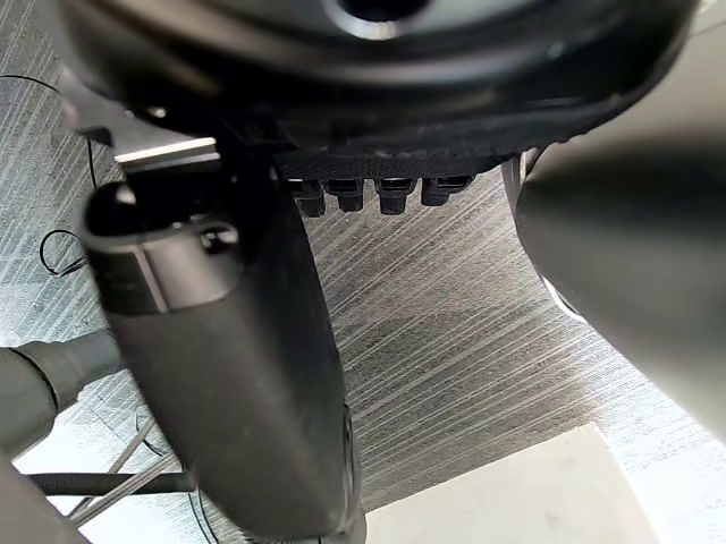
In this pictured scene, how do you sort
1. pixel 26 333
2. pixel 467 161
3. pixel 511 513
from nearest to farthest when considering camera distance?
pixel 467 161 < pixel 511 513 < pixel 26 333

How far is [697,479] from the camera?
66.9cm

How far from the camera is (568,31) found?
1.60 inches

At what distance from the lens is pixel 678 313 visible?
0.443 ft

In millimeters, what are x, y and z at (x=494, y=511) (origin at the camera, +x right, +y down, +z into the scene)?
(221, 424, 617)

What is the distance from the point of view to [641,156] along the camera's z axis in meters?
0.148

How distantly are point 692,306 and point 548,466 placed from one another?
24.80 inches

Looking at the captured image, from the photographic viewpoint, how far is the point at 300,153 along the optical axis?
6.7cm

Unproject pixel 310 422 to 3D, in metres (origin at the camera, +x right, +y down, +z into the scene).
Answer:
(-0.012, 0.029, 0.067)

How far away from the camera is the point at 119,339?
0.051m

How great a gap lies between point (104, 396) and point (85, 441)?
0.204 m

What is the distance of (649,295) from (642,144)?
6.6 cm

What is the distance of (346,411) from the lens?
8.6 cm

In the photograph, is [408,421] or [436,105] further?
[408,421]

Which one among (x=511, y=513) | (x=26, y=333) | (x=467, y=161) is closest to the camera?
(x=467, y=161)

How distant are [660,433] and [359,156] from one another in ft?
2.872

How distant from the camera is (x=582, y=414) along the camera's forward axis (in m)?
0.668

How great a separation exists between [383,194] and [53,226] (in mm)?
987

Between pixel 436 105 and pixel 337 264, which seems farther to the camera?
pixel 337 264

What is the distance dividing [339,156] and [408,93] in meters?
0.022

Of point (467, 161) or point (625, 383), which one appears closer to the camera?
point (467, 161)

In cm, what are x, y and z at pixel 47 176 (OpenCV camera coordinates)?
(-72.0, -22.6, 73.9)

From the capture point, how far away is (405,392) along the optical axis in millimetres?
733
